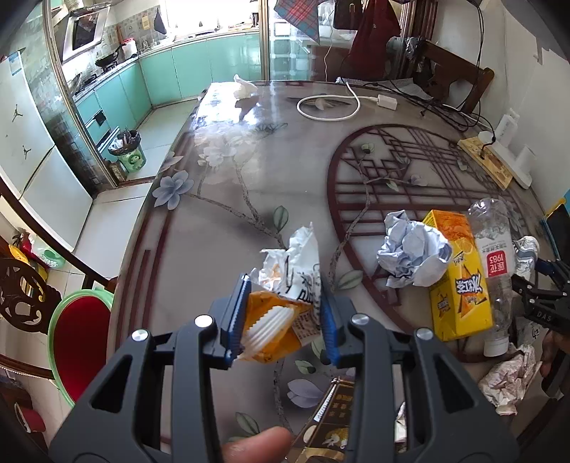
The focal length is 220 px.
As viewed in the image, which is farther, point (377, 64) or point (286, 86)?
point (377, 64)

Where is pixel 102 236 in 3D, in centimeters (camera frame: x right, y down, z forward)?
(-120.9, 8.7, 109.1)

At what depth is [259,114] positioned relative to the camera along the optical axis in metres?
0.364

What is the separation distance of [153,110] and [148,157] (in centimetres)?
112.2

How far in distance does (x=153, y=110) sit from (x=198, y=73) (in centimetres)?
73.9

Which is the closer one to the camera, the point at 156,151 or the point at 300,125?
the point at 300,125

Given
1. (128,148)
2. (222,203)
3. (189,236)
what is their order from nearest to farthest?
(189,236), (222,203), (128,148)

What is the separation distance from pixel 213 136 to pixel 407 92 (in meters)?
0.654

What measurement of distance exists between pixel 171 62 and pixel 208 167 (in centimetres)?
247.6

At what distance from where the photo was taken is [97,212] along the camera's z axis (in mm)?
1204

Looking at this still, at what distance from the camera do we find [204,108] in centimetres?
39.2

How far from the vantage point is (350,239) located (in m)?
0.218

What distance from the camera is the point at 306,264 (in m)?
0.106

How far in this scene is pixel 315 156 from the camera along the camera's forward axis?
293 millimetres

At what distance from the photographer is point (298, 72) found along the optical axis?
0.885 m

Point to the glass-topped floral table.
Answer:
(228, 199)

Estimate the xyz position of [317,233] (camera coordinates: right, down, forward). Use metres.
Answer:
(0.035, 0.010, 0.223)

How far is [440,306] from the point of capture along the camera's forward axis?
15.5cm
